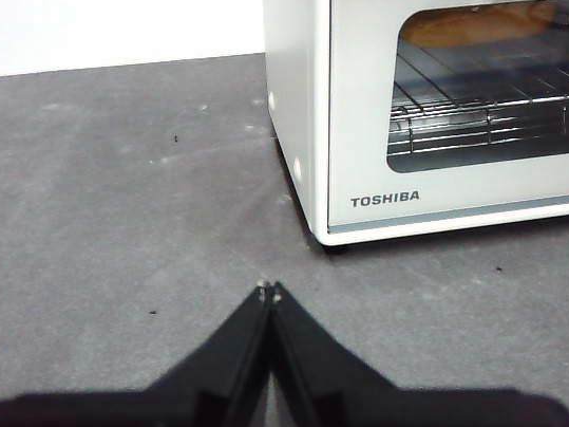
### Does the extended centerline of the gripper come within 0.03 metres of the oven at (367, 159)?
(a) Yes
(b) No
b

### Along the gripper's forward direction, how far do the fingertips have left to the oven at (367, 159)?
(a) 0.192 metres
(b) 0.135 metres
b

